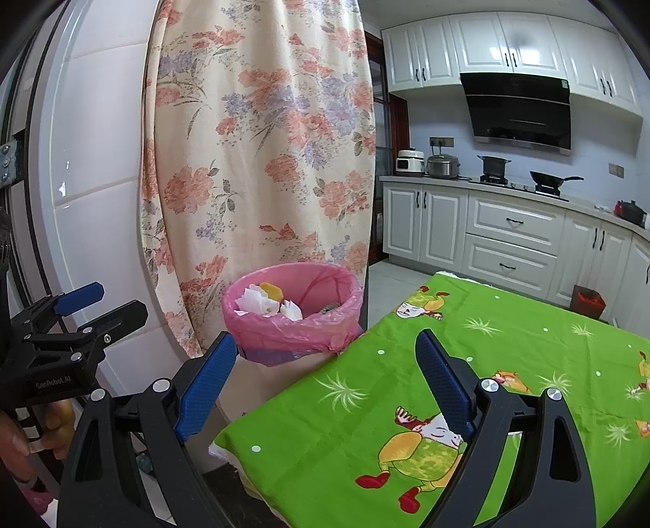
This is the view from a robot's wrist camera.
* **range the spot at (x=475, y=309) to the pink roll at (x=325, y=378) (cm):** not in view
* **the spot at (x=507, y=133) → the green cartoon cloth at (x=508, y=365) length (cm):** 205.5
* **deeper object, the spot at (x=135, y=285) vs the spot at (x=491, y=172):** spot at (x=491, y=172)
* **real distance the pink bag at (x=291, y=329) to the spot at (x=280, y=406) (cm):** 10.6
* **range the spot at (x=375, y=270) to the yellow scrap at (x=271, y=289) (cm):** 176.9
